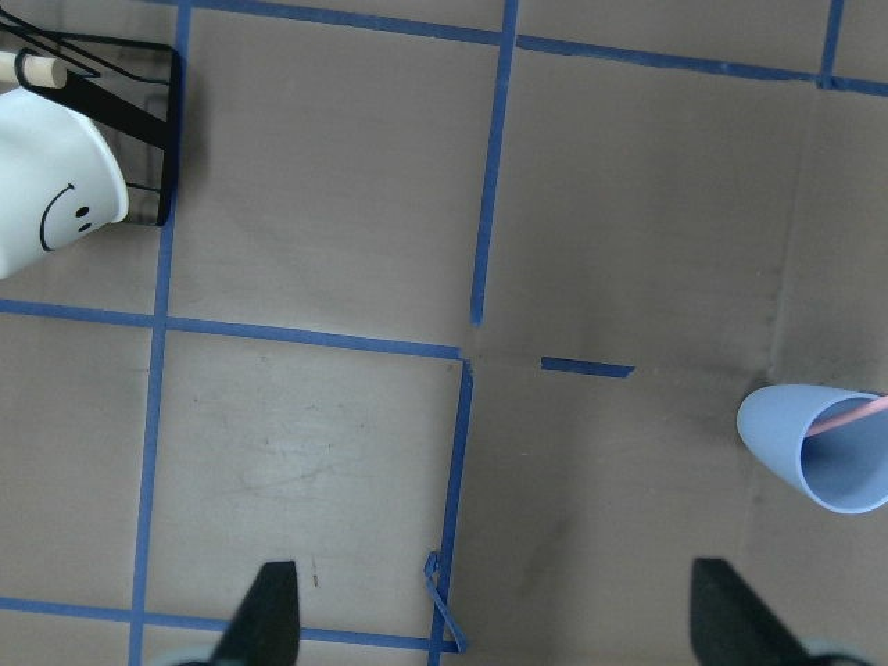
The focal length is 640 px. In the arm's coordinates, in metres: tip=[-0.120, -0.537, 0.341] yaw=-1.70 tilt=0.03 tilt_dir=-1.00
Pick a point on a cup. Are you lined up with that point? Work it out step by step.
Cup: at (820, 447)
Where the gripper would land: (452, 372)
Offset right in the image ≈ 0.278 m
Offset up in the image ≈ -0.058 m
Image right, in the arm's axes = (cos(yaw), sin(yaw)) = (cos(-1.70), sin(-1.70)) = (-0.129, -0.992)
Image up, in the arm's axes = (-sin(yaw), cos(yaw)) = (0.992, -0.129)
Move = offset right · image right + offset up · image up = 0.278 · (-0.129, -0.992) + (-0.058) · (0.992, -0.129) = (-0.093, -0.268) m
New position = tip + move = (-0.120, -0.537) + (-0.093, -0.268) = (-0.213, -0.805) m
Length of the move = √((-0.093)² + (-0.268)²) = 0.284 m
Lined up (within 0.02 m)? 0.284 ≥ 0.02, so no
